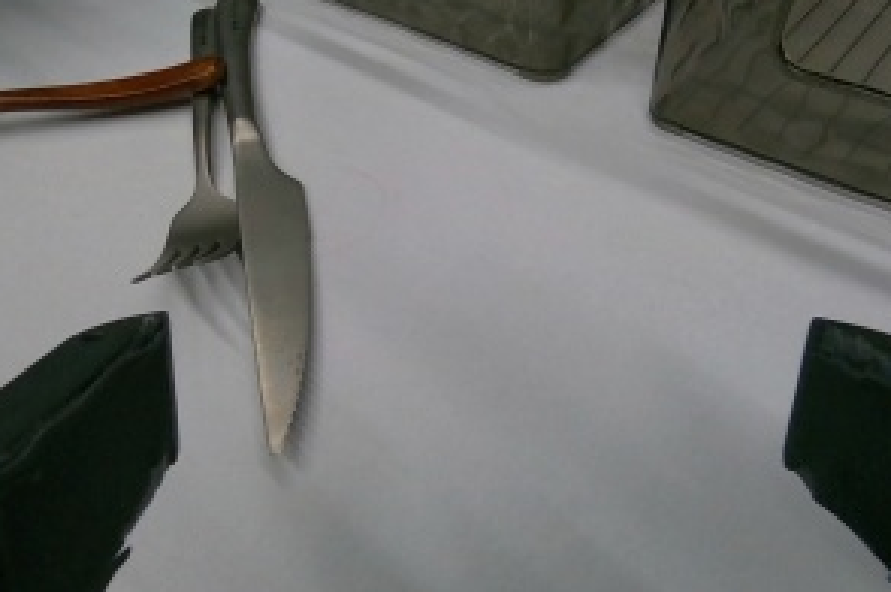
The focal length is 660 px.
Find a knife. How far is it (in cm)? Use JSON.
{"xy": [270, 191], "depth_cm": 20.5}
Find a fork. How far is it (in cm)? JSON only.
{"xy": [203, 237], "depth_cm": 19.6}
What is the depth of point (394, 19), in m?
0.265
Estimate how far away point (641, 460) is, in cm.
13.8
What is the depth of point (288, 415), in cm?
15.2
